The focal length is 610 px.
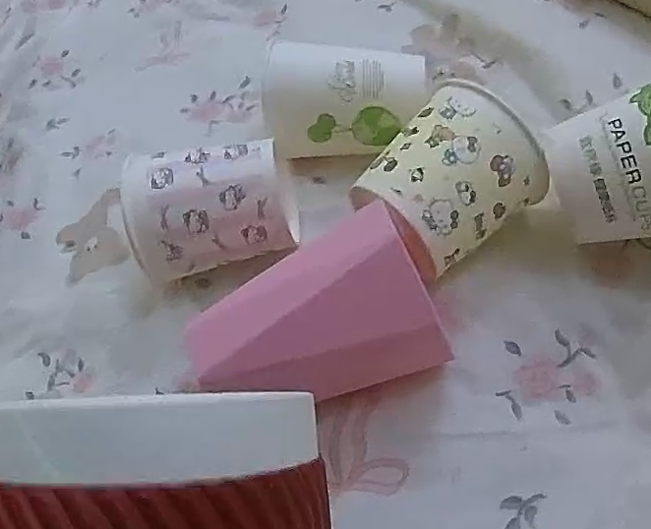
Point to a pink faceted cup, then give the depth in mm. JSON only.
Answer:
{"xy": [318, 323], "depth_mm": 221}

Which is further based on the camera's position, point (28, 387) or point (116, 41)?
point (116, 41)

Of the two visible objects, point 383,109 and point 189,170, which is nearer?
point 189,170

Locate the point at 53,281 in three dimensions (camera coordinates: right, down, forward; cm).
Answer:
(-16.0, 0.7, 33.6)

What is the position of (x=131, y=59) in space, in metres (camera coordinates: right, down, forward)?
(-0.142, -0.169, 0.451)

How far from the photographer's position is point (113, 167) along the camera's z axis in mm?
380

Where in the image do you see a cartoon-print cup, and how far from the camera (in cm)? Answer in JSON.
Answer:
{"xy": [455, 185], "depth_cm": 24.2}

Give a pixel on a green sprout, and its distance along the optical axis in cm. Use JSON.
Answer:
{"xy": [342, 101], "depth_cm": 29.7}

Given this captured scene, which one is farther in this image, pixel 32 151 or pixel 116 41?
pixel 116 41

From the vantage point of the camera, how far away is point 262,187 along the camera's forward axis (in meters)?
0.27

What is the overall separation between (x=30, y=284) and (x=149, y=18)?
268mm

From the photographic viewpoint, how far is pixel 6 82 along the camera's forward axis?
48.0 cm

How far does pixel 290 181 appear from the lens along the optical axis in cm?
30.6

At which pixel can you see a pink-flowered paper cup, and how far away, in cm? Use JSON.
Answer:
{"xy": [214, 209], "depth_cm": 26.7}

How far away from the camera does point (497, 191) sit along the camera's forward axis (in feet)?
0.81

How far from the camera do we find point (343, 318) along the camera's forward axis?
218 mm

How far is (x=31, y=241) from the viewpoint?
1.184 feet

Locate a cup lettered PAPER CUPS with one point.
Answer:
(647, 165)

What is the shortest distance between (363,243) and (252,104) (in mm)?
198

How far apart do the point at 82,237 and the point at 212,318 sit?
0.504 feet

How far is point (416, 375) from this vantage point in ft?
0.83

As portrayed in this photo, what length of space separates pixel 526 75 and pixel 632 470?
0.715 feet
